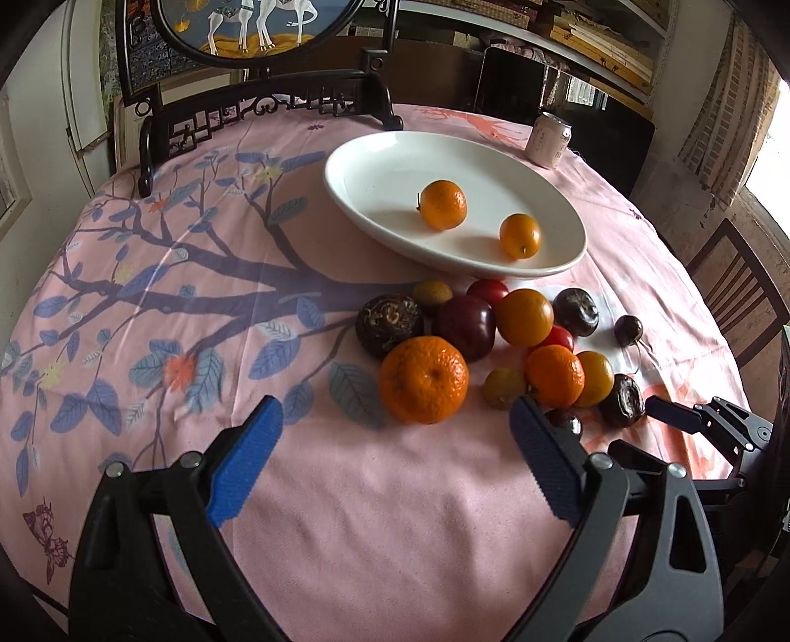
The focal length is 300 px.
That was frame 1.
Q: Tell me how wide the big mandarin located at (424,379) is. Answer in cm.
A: 4.6 cm
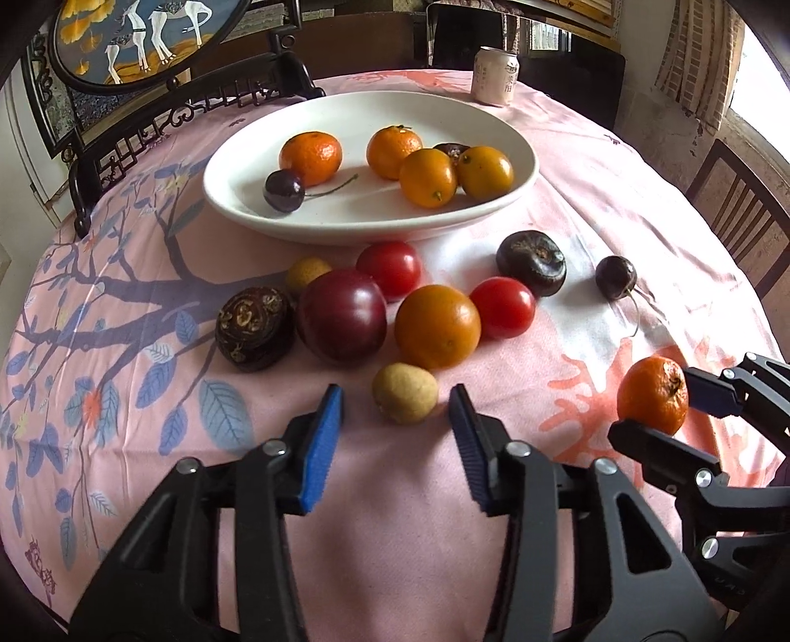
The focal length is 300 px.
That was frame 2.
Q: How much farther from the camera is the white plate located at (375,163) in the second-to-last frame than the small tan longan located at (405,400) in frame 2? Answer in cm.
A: 18.7 cm
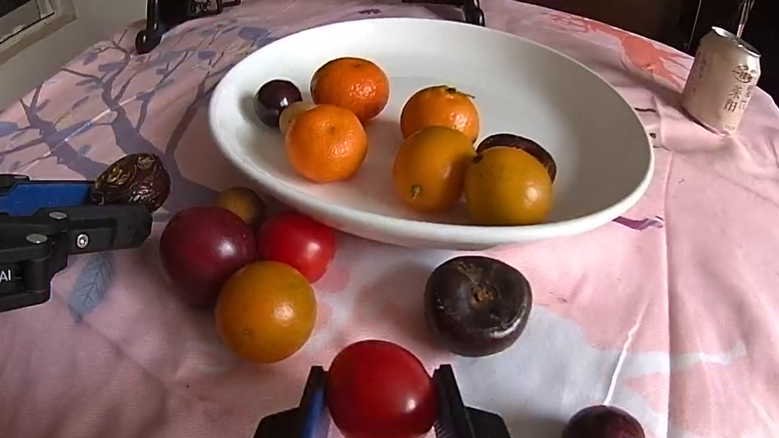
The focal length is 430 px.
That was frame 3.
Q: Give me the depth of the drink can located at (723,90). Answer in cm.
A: 26.5 cm
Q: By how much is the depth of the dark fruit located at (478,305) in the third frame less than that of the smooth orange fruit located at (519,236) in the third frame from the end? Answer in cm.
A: 6.6 cm
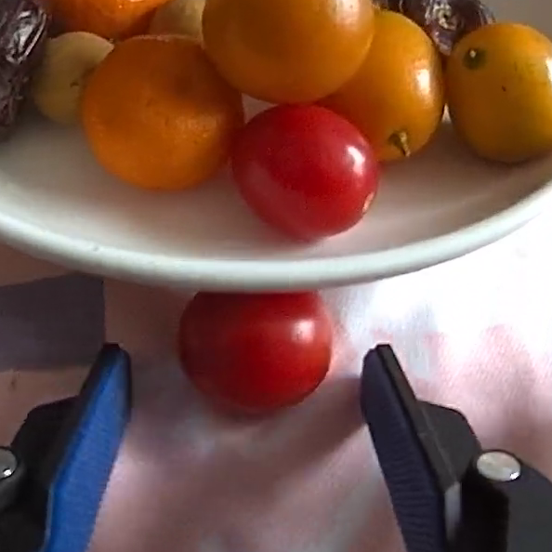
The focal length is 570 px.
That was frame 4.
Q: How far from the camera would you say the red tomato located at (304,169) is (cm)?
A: 11.7 cm
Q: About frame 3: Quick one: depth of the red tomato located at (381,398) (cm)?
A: 10.6 cm
